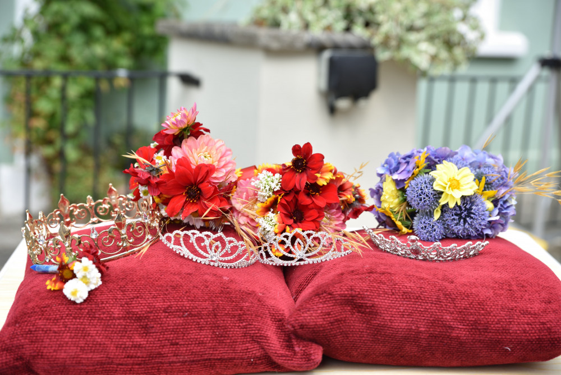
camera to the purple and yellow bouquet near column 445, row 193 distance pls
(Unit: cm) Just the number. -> 98.0
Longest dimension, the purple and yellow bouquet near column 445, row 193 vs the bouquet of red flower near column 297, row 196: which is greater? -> purple and yellow bouquet
